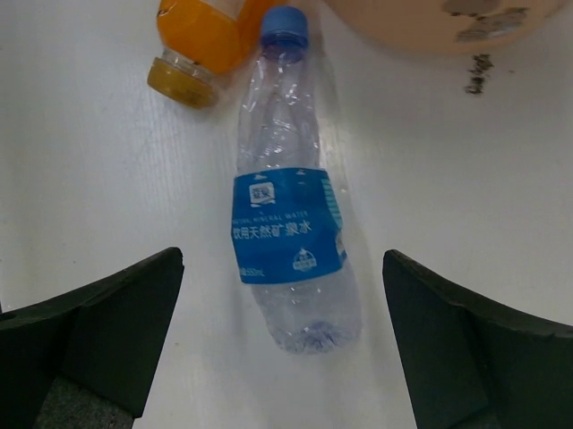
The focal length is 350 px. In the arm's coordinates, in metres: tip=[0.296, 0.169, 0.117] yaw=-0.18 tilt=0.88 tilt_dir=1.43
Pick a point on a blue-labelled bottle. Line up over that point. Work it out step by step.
Blue-labelled bottle: at (295, 267)
Going straight down, the gripper lands at: (288, 247)
Error right in the picture ≈ 0.004 m
Error up in the picture ≈ -0.011 m
Picture right, in the arm's axes = (cos(yaw), sin(yaw)) = (cos(-0.18), sin(-0.18)) = (0.984, -0.179)
Picture up, in the arm's axes = (-sin(yaw), cos(yaw)) = (0.179, 0.984)
Move = error right * picture right + error up * picture up = 0.004 * (0.984, -0.179) + (-0.011) * (0.179, 0.984) = (0.002, -0.012) m
Target = tip + move = (0.296, 0.169) + (0.002, -0.012) = (0.298, 0.157) m
Length of the move = sqrt(0.002^2 + (-0.012)^2) = 0.012 m
Lined up before the move (within 0.02 m)? 0.012 < 0.02, so yes
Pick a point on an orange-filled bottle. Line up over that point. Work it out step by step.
Orange-filled bottle: at (208, 35)
Going straight down, the gripper lands at: (288, 247)
Error right in the picture ≈ -0.050 m
Error up in the picture ≈ 0.126 m
Picture right, in the arm's axes = (cos(yaw), sin(yaw)) = (cos(-0.18), sin(-0.18)) = (0.984, -0.179)
Picture up, in the arm's axes = (-sin(yaw), cos(yaw)) = (0.179, 0.984)
Move = error right * picture right + error up * picture up = -0.050 * (0.984, -0.179) + 0.126 * (0.179, 0.984) = (-0.027, 0.133) m
Target = tip + move = (0.296, 0.169) + (-0.027, 0.133) = (0.269, 0.302) m
Length of the move = sqrt((-0.027)^2 + 0.133^2) = 0.136 m
Lined up before the move (within 0.02 m)? 0.136 >= 0.02, so no
